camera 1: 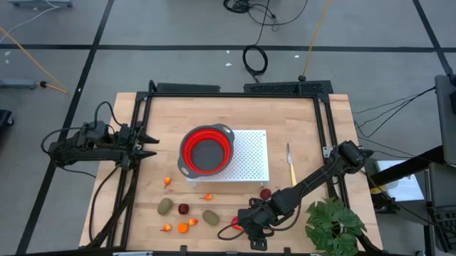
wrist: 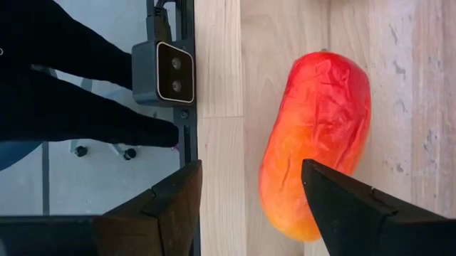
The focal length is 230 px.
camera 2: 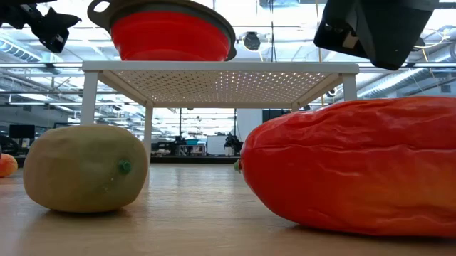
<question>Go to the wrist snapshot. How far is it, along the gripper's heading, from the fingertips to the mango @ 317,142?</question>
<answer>Around 1.9cm.</answer>
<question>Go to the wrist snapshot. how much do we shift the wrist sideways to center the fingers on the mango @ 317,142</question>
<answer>Right by 3.7cm.</answer>
